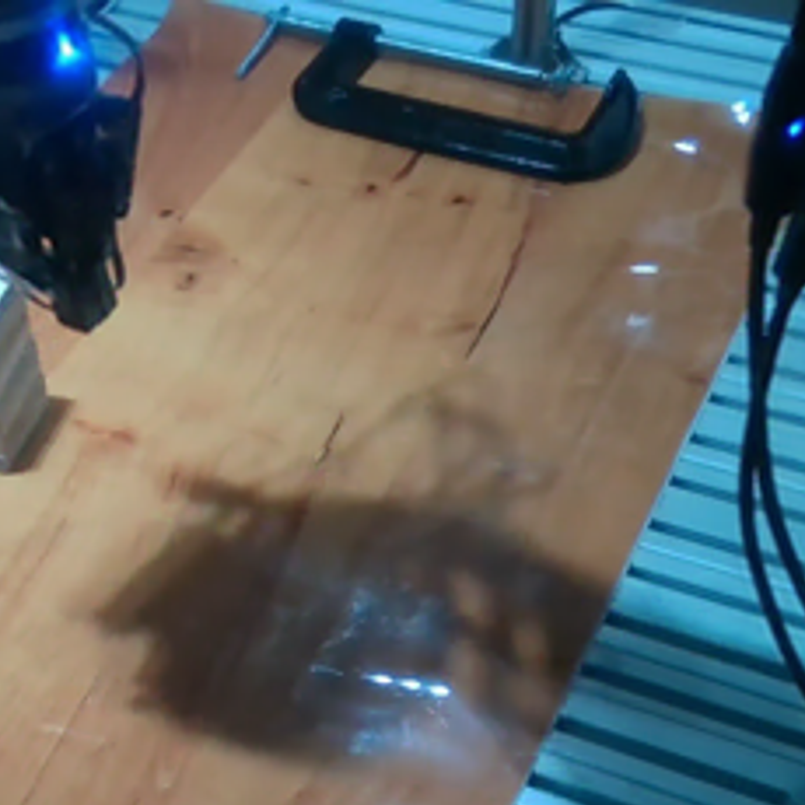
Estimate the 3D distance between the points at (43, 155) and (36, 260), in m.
0.050
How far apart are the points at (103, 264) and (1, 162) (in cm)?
9.7
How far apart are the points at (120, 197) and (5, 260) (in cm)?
8.6
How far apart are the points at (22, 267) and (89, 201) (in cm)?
5.1
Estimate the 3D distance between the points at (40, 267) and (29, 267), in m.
0.008
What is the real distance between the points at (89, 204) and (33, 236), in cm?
3.2
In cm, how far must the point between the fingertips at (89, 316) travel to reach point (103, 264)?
3.3
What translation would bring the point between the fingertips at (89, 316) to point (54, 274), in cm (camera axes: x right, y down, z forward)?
-1.2, -1.3, -4.4
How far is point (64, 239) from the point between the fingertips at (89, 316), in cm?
6.1
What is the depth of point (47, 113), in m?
0.736
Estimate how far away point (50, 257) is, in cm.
81.1
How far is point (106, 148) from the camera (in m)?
0.823
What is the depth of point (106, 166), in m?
0.825
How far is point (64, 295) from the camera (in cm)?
82.9
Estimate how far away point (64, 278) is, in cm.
82.4
